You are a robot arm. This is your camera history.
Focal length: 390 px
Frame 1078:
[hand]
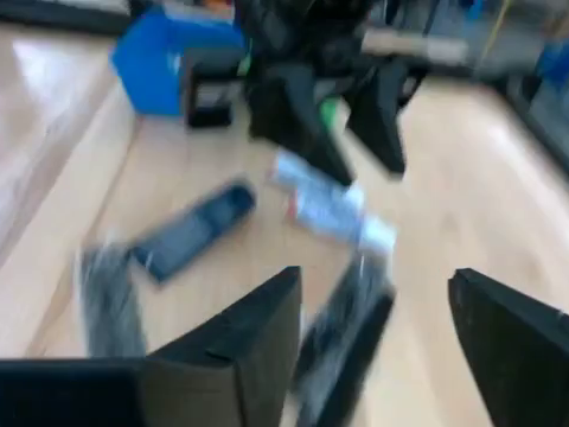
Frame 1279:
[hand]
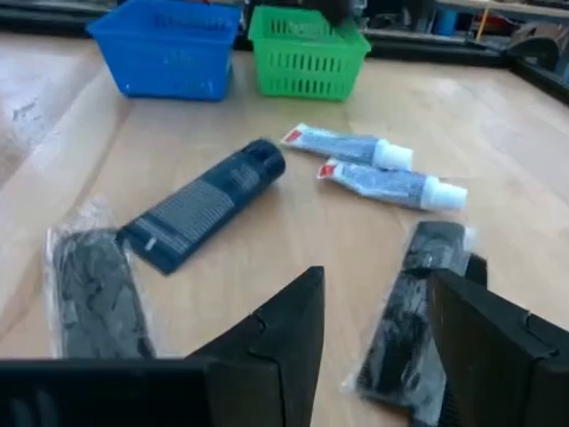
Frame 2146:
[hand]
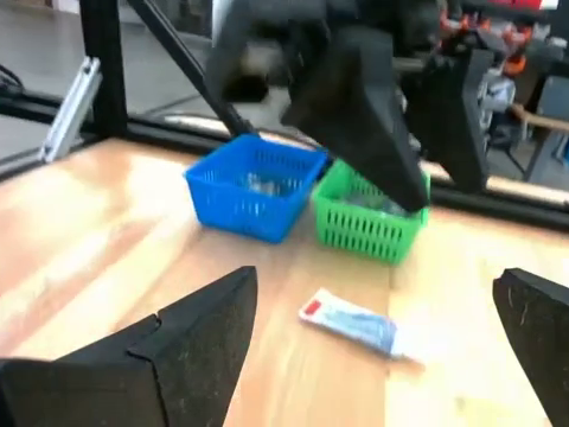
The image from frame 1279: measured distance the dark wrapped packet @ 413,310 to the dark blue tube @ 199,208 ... 12.5 centimetres
